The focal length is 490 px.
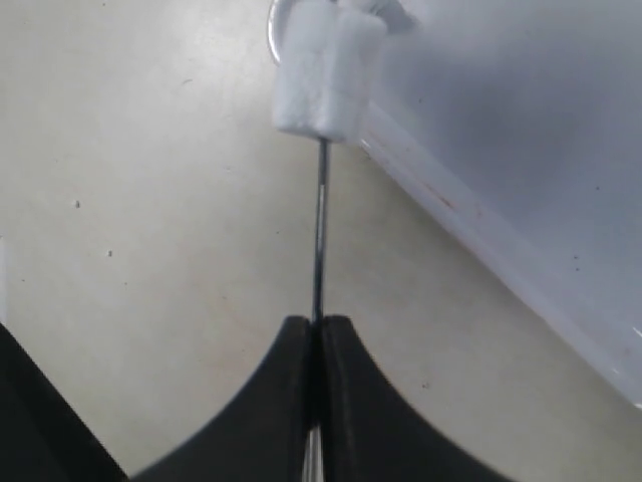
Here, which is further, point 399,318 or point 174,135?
point 174,135

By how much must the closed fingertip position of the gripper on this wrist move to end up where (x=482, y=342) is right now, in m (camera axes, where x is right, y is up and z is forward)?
(0.068, -0.019, 0.086)

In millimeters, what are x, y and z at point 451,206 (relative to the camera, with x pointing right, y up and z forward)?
(57, 6, 212)

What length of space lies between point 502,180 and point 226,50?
0.167 metres

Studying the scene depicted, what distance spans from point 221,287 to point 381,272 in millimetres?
97

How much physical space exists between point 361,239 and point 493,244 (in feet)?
0.195

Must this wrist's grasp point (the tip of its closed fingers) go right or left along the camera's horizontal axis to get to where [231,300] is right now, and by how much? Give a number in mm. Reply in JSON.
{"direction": "left", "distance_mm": 48}

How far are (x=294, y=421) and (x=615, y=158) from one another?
0.549 feet

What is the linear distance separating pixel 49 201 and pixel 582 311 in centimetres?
33.9

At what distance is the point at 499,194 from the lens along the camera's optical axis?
0.204m

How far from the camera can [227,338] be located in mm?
271

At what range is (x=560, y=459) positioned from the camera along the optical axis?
7.50 inches

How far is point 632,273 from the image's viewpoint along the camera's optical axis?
182mm

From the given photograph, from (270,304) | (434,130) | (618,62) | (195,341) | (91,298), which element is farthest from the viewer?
(91,298)

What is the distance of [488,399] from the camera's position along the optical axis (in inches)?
8.03

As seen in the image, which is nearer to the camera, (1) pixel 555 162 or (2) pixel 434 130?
(1) pixel 555 162

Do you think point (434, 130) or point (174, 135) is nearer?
point (434, 130)

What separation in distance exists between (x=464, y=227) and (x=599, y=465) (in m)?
0.100

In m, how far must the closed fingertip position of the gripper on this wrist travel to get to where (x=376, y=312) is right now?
0.113

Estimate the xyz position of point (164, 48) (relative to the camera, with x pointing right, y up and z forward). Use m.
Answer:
(-0.095, 0.105, 0.303)

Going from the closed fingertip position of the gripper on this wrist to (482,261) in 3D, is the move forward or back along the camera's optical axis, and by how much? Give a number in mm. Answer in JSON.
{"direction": "forward", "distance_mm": 85}

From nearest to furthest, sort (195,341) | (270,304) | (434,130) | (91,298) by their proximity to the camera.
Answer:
(434,130) → (270,304) → (195,341) → (91,298)

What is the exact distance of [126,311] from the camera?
0.312 meters

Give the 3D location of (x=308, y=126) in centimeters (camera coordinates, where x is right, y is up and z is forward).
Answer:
(-0.2, 2.0, 10.4)

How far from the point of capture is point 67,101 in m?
0.349

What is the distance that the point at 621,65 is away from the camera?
0.185 meters

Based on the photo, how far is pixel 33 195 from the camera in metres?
0.364
